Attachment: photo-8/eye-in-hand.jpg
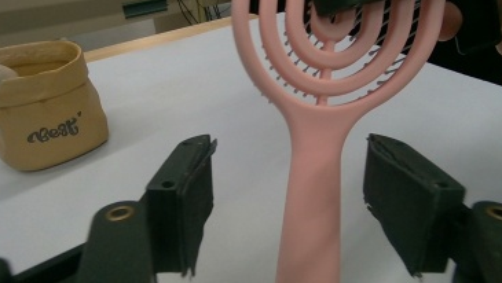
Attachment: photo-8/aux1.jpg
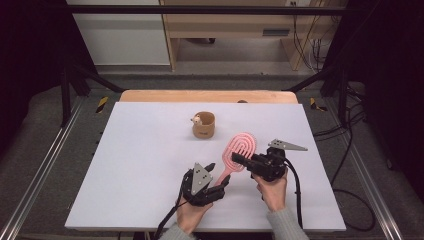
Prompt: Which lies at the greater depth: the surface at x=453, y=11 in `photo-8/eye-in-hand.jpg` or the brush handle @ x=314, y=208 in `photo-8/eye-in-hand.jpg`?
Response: surface at x=453, y=11 in `photo-8/eye-in-hand.jpg`

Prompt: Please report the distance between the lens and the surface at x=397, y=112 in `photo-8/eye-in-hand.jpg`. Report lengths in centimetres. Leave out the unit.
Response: 29.8

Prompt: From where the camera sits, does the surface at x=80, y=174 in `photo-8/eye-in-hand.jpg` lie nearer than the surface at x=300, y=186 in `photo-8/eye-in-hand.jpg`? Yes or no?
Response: No.

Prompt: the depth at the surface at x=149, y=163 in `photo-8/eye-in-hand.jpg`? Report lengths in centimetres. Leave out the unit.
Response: 24.5

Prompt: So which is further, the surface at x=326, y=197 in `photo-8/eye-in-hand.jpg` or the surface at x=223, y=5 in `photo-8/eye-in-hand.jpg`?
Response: surface at x=223, y=5 in `photo-8/eye-in-hand.jpg`

